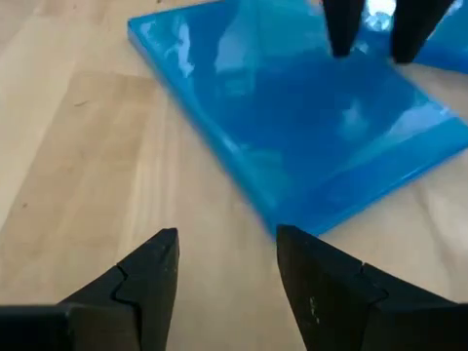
Is the blue case @ (323,131) right of the gripper or left of it?
Right, judging by the image.
Please estimate how far the blue case @ (323,131) lies ahead of the gripper tips along its pointing axis. Round it.
0.07 metres.
How much up-down offset separates the blue case @ (323,131) from the TCP's approach line in the tool frame? Round it.
0.02 metres up in the wrist view.
